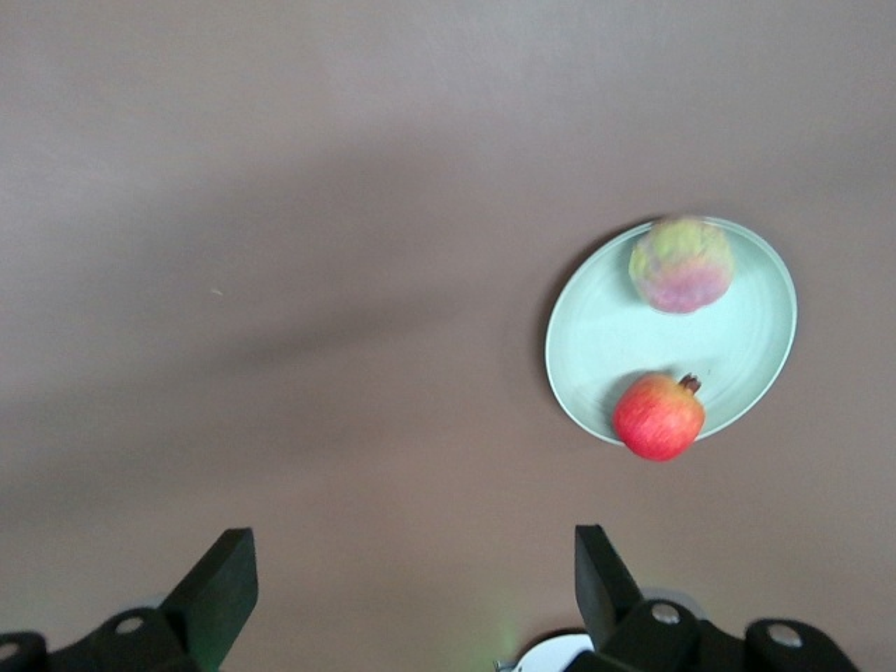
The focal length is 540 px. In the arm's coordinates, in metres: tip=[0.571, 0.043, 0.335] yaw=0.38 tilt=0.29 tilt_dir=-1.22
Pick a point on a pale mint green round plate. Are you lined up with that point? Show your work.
Pale mint green round plate: pixel (608, 336)
Where the gripper would land: (437, 255)
Error right in the picture ~ 0.156 m
Error up in the picture ~ -0.078 m
Picture right, in the arm's axes = (cos(yaw), sin(yaw)) = (cos(0.38), sin(0.38)) = (0.929, 0.371)
Picture up, in the arm's axes = (-sin(yaw), cos(yaw)) = (-0.371, 0.929)
Move = error right * picture right + error up * picture up = 0.156 * (0.929, 0.371) + (-0.078) * (-0.371, 0.929) = (0.174, -0.015) m
New position = tip + move = (0.571, 0.043) + (0.174, -0.015) = (0.745, 0.028) m
Distance to move = sqrt(0.174**2 + (-0.015)**2) = 0.175 m
Lined up (within 0.02 m)? 0.175 >= 0.02, so no
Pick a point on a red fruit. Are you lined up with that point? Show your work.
Red fruit: pixel (658, 416)
Where the gripper would land: (437, 255)
Error right in the picture ~ 0.194 m
Error up in the picture ~ -0.134 m
Picture right, in the arm's axes = (cos(yaw), sin(yaw)) = (cos(0.38), sin(0.38)) = (0.929, 0.371)
Picture up, in the arm's axes = (-sin(yaw), cos(yaw)) = (-0.371, 0.929)
Move = error right * picture right + error up * picture up = 0.194 * (0.929, 0.371) + (-0.134) * (-0.371, 0.929) = (0.230, -0.053) m
New position = tip + move = (0.571, 0.043) + (0.230, -0.053) = (0.801, -0.010) m
Distance to move = sqrt(0.230**2 + (-0.053)**2) = 0.236 m
Lined up (within 0.02 m)? 0.236 >= 0.02, so no
